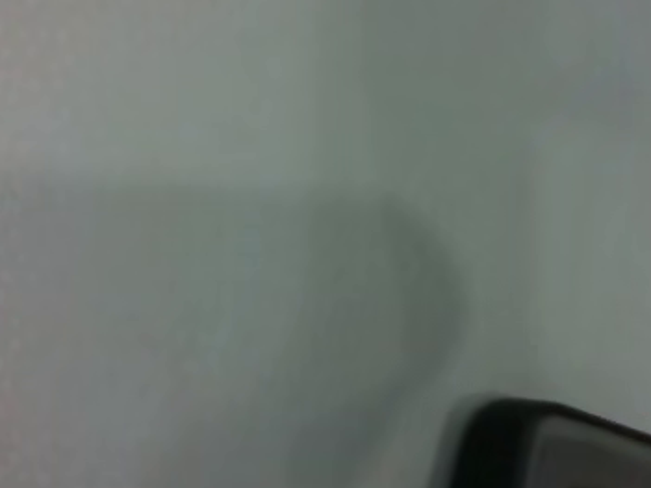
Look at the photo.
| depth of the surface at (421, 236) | 7.5 inches. |
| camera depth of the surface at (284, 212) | 6.8 inches. |
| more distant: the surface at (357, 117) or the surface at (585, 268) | The surface at (585, 268). |
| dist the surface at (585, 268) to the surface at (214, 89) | 3.3 inches. |
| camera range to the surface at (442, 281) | 7.6 inches. |
